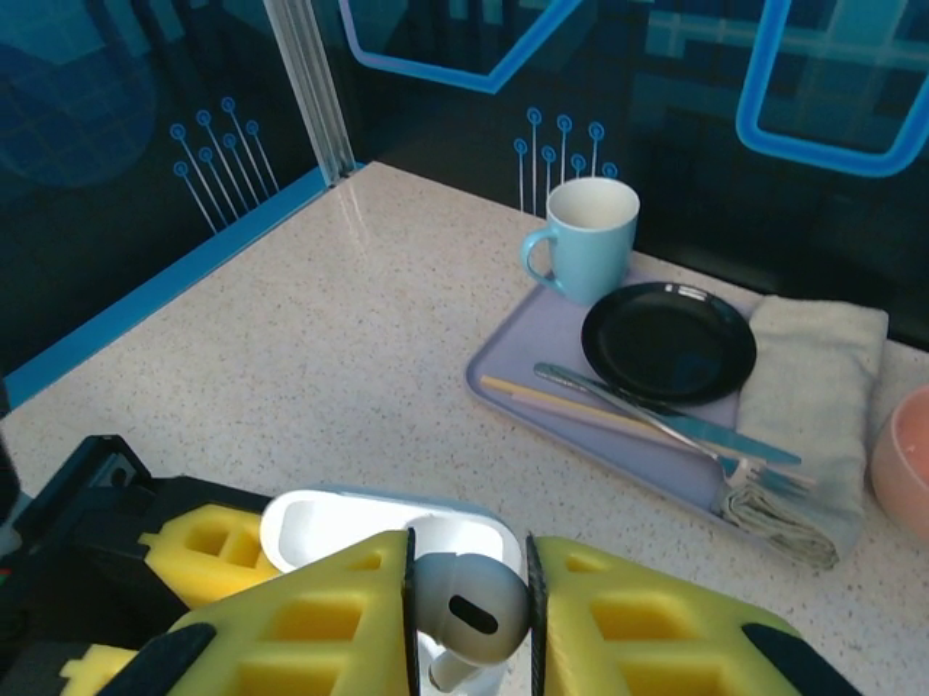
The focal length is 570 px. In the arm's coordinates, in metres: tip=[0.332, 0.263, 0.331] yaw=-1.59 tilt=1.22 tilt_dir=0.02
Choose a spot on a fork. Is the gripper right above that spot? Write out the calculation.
Fork: pixel (741, 470)
Going straight down, the gripper lands at: (475, 564)
Error right in the image ≈ 0.169 m
Error up in the image ≈ 0.182 m
Image right, in the arm's axes = (cos(yaw), sin(yaw)) = (cos(-1.59), sin(-1.59)) = (-0.019, -1.000)
Image up, in the arm's axes = (-sin(yaw), cos(yaw)) = (1.000, -0.019)
Move = error right · image right + error up · image up = 0.169 · (-0.019, -1.000) + 0.182 · (1.000, -0.019) = (0.179, -0.172) m
New position = tip + move = (0.332, 0.263) + (0.179, -0.172) = (0.511, 0.091) m
Distance to move = √(0.179² + (-0.172)²) = 0.248 m
Lined up (within 0.02 m)? 0.248 ≥ 0.02, so no
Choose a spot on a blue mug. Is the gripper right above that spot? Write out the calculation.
Blue mug: pixel (588, 232)
Going straight down, the gripper lands at: (475, 564)
Error right in the image ≈ 0.082 m
Error up in the image ≈ 0.373 m
Image right, in the arm's axes = (cos(yaw), sin(yaw)) = (cos(-1.59), sin(-1.59)) = (-0.019, -1.000)
Image up, in the arm's axes = (-sin(yaw), cos(yaw)) = (1.000, -0.019)
Move = error right · image right + error up · image up = 0.082 · (-0.019, -1.000) + 0.373 · (1.000, -0.019) = (0.371, -0.089) m
New position = tip + move = (0.332, 0.263) + (0.371, -0.089) = (0.703, 0.174) m
Distance to move = √(0.371² + (-0.089)²) = 0.382 m
Lined up (within 0.02 m)? 0.382 ≥ 0.02, so no
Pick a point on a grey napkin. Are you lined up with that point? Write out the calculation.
Grey napkin: pixel (804, 399)
Going straight down, the gripper lands at: (475, 564)
Error right in the image ≈ 0.239 m
Error up in the image ≈ 0.244 m
Image right, in the arm's axes = (cos(yaw), sin(yaw)) = (cos(-1.59), sin(-1.59)) = (-0.019, -1.000)
Image up, in the arm's axes = (-sin(yaw), cos(yaw)) = (1.000, -0.019)
Move = error right · image right + error up · image up = 0.239 · (-0.019, -1.000) + 0.244 · (1.000, -0.019) = (0.239, -0.244) m
New position = tip + move = (0.332, 0.263) + (0.239, -0.244) = (0.571, 0.019) m
Distance to move = √(0.239² + (-0.244)²) = 0.342 m
Lined up (within 0.02 m)? 0.342 ≥ 0.02, so no
